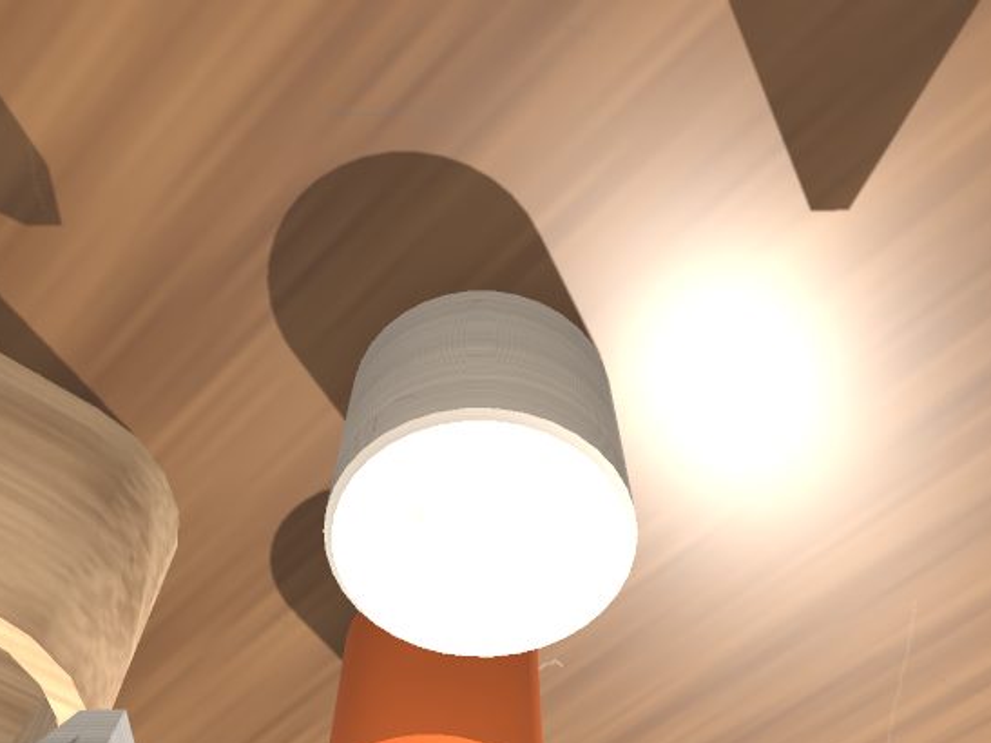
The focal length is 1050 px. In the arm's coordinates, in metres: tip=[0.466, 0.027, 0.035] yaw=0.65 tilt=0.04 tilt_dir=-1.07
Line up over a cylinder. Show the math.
Cylinder: at (481, 479)
Spot straight below the gripper: (577, 561)
Offset right in the image ≈ -0.012 m
Offset up in the image ≈ 0.013 m
Image right, in the arm's axes = (cos(yaw), sin(yaw)) = (cos(0.65), sin(0.65)) = (0.796, 0.605)
Image up, in the arm's axes = (-sin(yaw), cos(yaw)) = (-0.605, 0.796)
Move = offset right × image right + offset up × image up = -0.012 × (0.796, 0.605) + 0.013 × (-0.605, 0.796) = (-0.017, 0.003) m
Target = tip + move = (0.466, 0.027) + (-0.017, 0.003) = (0.449, 0.030) m
Length of the move = √((-0.017)² + 0.003²) = 0.017 m
Lined up to begin with (within 0.02 m)? 0.017 < 0.02, so yes
